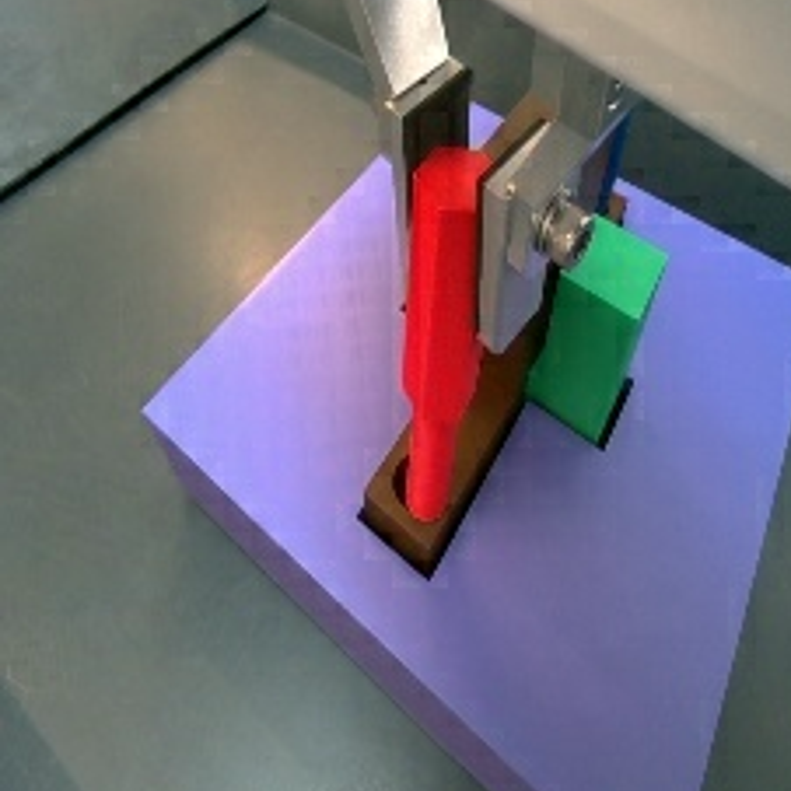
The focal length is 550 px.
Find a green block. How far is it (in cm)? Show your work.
Pixel: (603, 306)
Opposite edges: (555, 314), (634, 342)
Apparent span = √((634 - 555)² + (342 - 314)²) = 84 px
True span ≈ 2.9 cm
Distance = focal length × true span / apparent span = 550 × 2.9 / 84 = 19.0 cm
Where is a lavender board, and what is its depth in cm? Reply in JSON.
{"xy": [575, 645], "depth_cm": 18.7}
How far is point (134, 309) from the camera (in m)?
0.325
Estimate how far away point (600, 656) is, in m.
0.186
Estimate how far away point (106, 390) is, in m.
0.298
